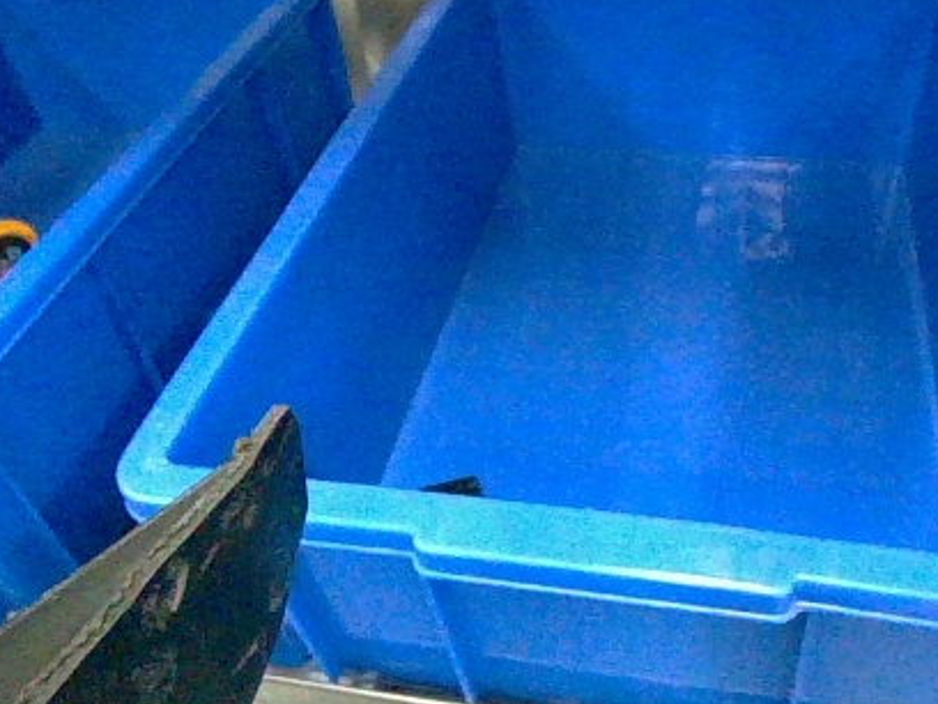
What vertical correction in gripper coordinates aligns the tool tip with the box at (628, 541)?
down 0.150 m
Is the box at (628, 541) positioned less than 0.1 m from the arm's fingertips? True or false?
false
